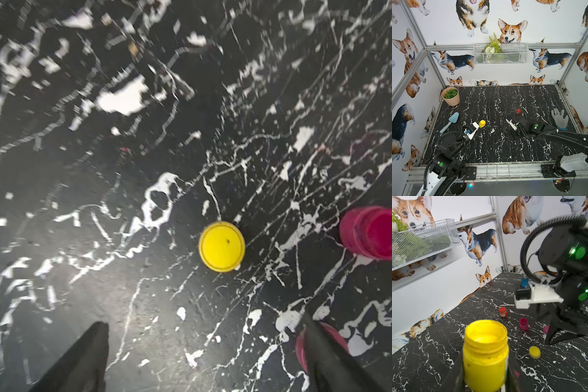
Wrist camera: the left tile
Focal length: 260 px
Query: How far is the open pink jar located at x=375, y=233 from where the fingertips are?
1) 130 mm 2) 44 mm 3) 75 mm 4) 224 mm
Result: 1
